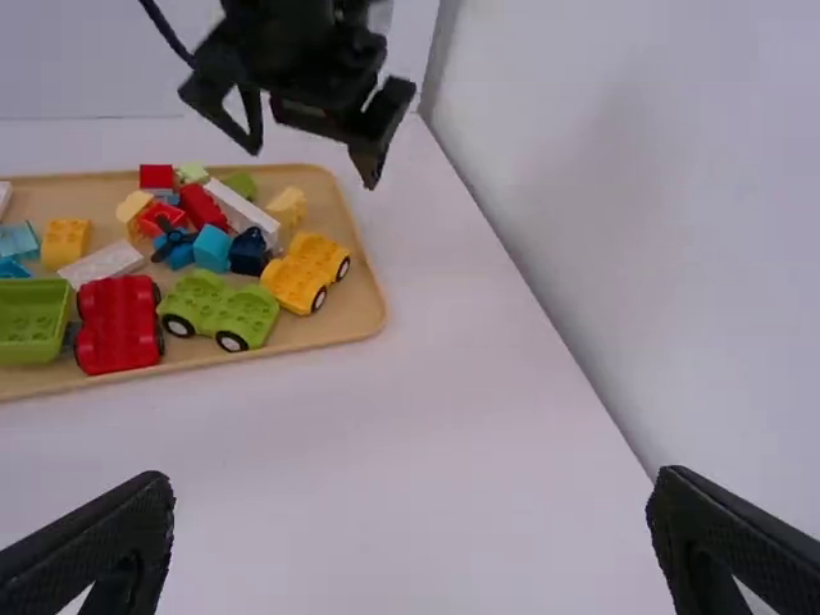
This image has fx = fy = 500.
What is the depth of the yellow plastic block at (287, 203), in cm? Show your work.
Actual size: about 3.5 cm
Opposite edges: (278, 194), (301, 218)
Size in pixels = sqrt((301 - 278)^2 + (218 - 194)^2) = 33 px
Distance = focal length * actual size / size in pixels = 500 * 3.5 / 33 = 53.0 cm
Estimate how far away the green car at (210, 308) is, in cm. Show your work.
Actual size: about 9.4 cm
Opposite edges: (167, 296), (272, 327)
Size in pixels = sqrt((272 - 167)^2 + (327 - 296)^2) = 109 px
Distance = focal length * actual size / size in pixels = 500 * 9.4 / 109 = 43.1 cm
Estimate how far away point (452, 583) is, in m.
0.362
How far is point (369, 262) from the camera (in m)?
0.535
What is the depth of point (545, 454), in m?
0.446
